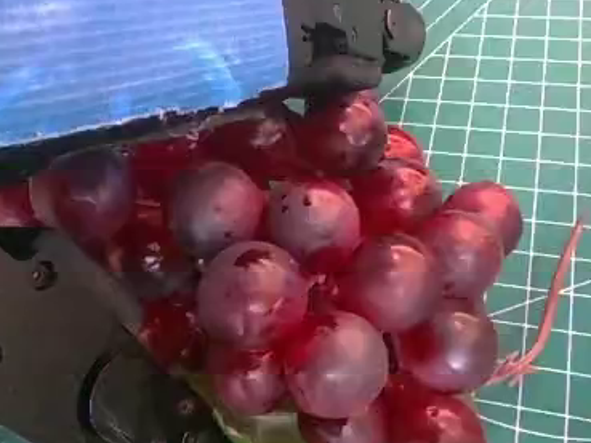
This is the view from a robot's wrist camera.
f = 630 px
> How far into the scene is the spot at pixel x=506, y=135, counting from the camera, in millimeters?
Approximately 177mm.
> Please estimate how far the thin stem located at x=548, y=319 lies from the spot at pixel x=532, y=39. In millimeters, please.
Approximately 99mm.
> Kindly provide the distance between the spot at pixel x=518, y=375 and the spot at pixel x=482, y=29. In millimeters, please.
Approximately 118mm.
